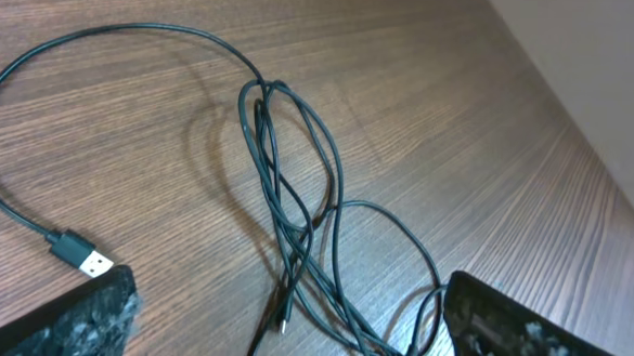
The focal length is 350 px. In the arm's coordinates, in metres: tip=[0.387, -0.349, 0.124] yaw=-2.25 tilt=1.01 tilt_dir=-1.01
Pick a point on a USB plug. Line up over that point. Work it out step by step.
USB plug: at (72, 248)
Where the gripper would land: (185, 314)
Gap right in the picture ≈ -0.064 m
Gap up in the picture ≈ 0.029 m
Picture right, in the arm's axes = (cos(yaw), sin(yaw)) = (cos(-2.25), sin(-2.25)) = (-0.628, -0.778)
Picture up, in the arm's axes = (-sin(yaw), cos(yaw)) = (0.778, -0.628)
Move = gap right * picture right + gap up * picture up = -0.064 * (-0.628, -0.778) + 0.029 * (0.778, -0.628) = (0.063, 0.032) m
Target = tip + move = (0.387, -0.349) + (0.063, 0.032) = (0.450, -0.317) m
Length of the move = sqrt(0.063^2 + 0.032^2) = 0.071 m
Lined up before the move (within 0.02 m)? 0.071 >= 0.02, so no
